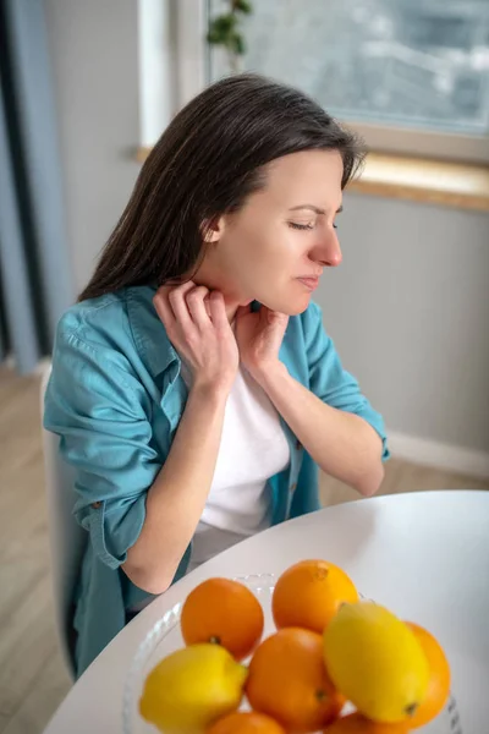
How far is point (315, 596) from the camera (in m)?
0.577
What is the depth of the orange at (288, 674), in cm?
49.7
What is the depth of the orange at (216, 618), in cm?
57.0
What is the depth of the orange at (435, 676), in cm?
52.4
